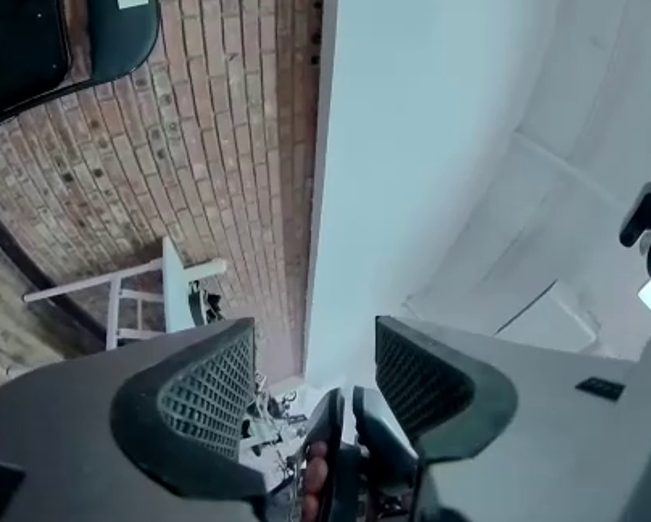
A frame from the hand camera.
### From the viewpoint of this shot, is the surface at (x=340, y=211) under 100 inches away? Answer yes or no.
Yes

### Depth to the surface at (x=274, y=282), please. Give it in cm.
153.4 centimetres

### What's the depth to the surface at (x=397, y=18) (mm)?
494 millimetres

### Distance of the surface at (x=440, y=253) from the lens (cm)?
232.4 centimetres

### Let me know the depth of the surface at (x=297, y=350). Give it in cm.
285.9 centimetres

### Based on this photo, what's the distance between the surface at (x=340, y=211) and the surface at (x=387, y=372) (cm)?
102.3 centimetres

